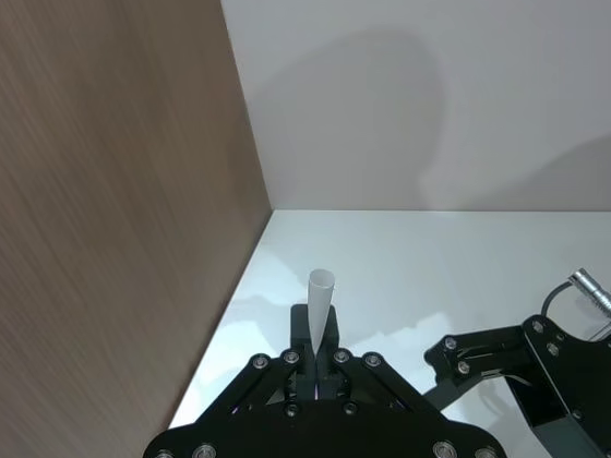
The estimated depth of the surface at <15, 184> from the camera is 26.4 centimeters.
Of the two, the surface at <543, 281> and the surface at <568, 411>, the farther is the surface at <543, 281>.
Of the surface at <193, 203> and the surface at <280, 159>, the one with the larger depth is the surface at <280, 159>.
